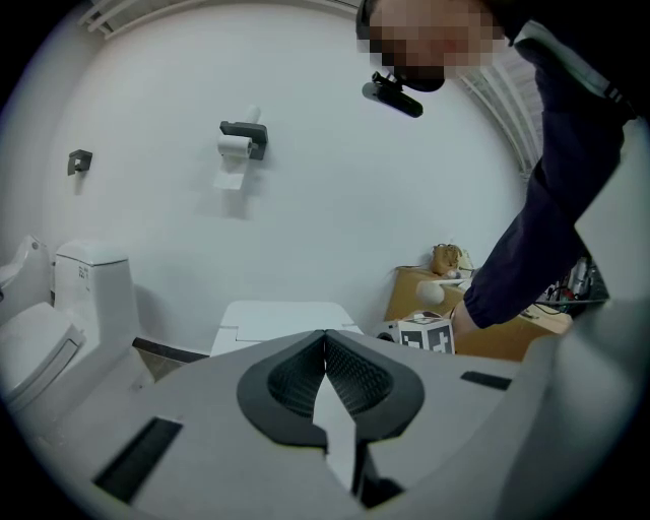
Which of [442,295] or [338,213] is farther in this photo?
[338,213]

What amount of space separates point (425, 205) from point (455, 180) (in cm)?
37.4

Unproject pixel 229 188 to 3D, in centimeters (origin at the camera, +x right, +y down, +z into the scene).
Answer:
(-32.5, -24.0, 44.9)

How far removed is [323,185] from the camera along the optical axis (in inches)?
22.63

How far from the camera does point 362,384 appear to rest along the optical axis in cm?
6.8

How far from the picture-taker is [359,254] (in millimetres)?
676

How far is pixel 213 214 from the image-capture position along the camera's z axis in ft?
1.62

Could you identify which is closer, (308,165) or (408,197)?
(308,165)

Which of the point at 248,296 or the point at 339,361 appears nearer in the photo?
the point at 339,361

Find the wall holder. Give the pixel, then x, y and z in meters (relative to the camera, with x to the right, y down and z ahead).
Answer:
(251, 133), at (-0.254, -0.437, 0.417)

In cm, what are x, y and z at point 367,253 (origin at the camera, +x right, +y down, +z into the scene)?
(19.6, -2.4, 68.6)

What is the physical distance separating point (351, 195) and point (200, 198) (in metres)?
0.60

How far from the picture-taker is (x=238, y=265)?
556 mm

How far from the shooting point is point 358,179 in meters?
0.60

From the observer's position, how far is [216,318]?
571mm

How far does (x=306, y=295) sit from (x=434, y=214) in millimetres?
819

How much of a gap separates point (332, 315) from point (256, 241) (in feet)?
1.28

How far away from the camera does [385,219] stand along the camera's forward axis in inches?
26.56
